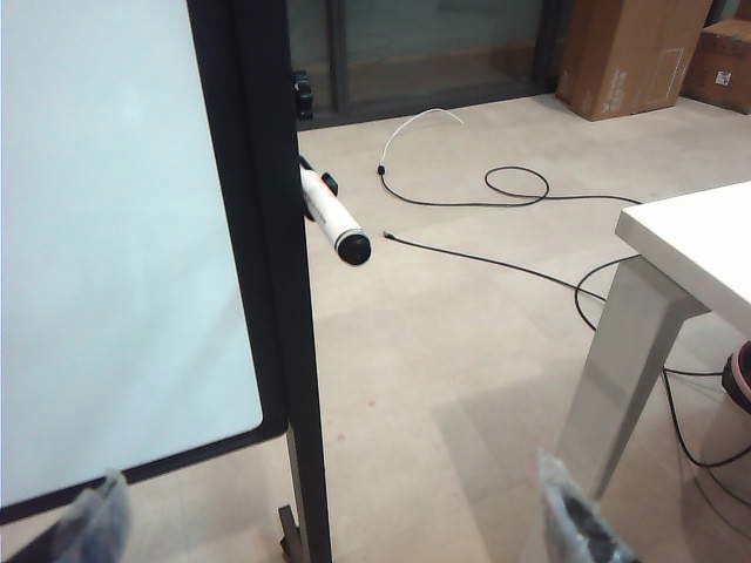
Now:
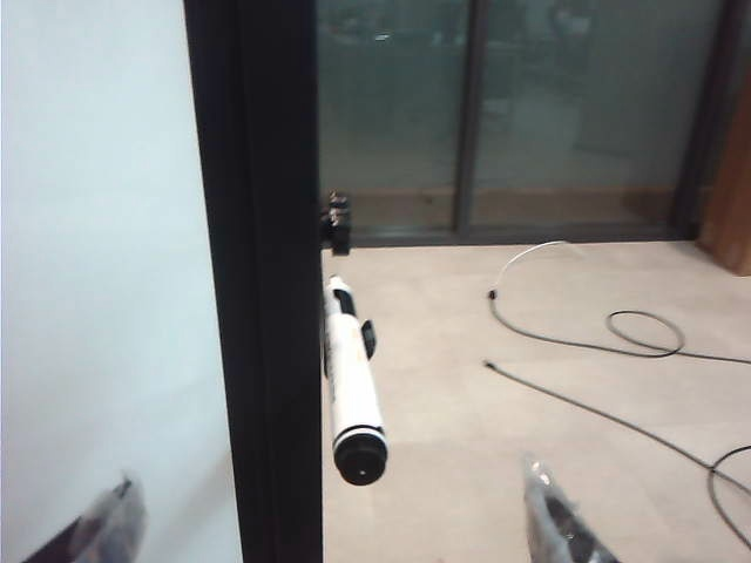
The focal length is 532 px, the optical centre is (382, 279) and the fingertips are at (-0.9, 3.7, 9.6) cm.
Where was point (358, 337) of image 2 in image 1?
[323, 183]
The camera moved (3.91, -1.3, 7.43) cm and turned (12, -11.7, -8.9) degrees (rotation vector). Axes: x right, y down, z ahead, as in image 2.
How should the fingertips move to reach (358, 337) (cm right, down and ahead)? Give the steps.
Same point in image 1: (323, 183)
Lens distortion: small
Without the rotation = (323, 183) rotated by (-12, 11.7, 8.9) degrees = (439, 296)
Shift in x = 439 - 358 = 81 px
Pixels from centre = 439 - 382 = 57 px
Depth = (focal length · move right - pixels from centre · move ahead) / shift = (532 · 3.91 - 57 · 7.43) / 81 = (2080.12 - 423.51) / 81 = 1656.61 / 81 = 20.5 cm
Right of the camera = (x - centre x) · depth / focal length = (358 - 382) · 20.5 / 532 = -0.9 cm
Down from the camera = (y - centre y) · depth / focal length = (337 - 279) · 20.5 / 532 = 2.2 cm
Offset = (right, down, depth) - fingertips = (-0.9, 2.2, 20.5) - (-0.9, 3.7, 9.6) = (0.0, -1.5, 10.9) cm
Would the fingertips close on that exact spot? no
